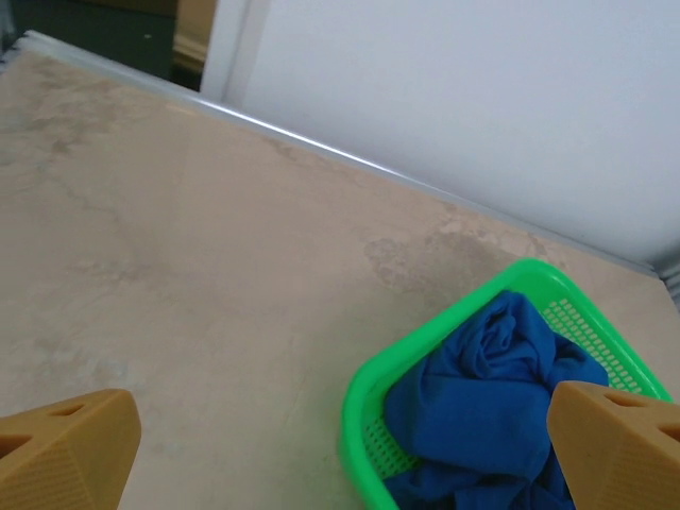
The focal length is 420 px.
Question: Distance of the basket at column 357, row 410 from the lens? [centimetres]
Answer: 30.7

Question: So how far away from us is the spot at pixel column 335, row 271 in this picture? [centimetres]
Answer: 49.2

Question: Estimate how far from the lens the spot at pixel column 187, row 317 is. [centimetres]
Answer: 39.0

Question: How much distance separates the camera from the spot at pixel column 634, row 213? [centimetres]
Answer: 80.7

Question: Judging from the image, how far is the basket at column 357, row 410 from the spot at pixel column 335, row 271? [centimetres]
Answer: 20.8

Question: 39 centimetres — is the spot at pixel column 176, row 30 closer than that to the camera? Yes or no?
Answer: No

